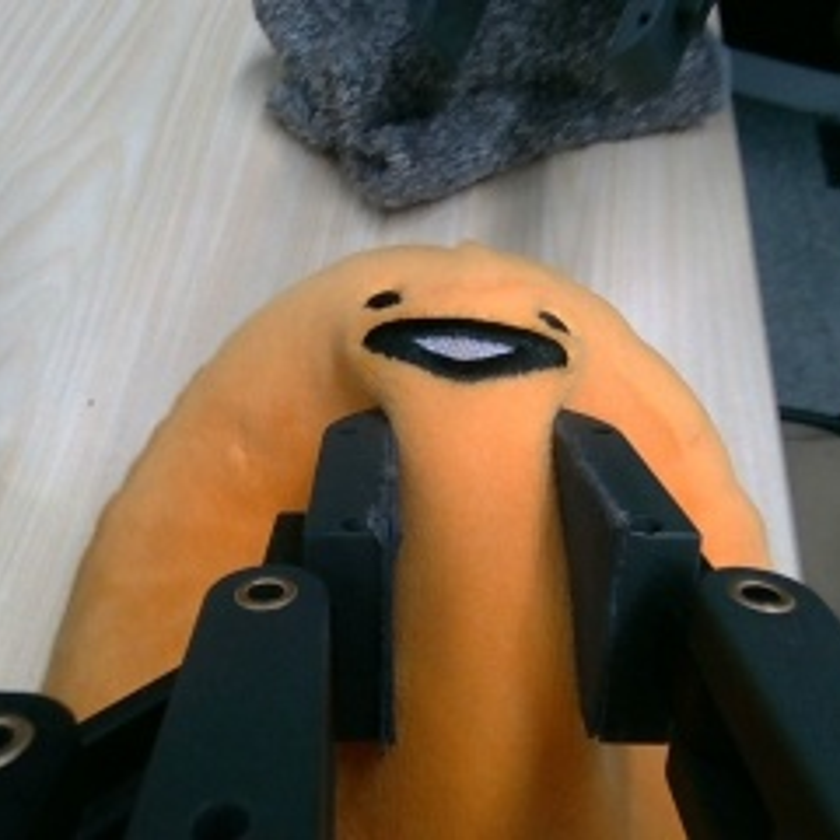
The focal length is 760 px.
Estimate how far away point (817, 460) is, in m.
0.353
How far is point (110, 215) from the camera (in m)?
0.261
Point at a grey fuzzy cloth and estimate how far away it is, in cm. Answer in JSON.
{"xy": [421, 124], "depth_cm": 25.7}
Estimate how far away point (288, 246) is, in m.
0.259
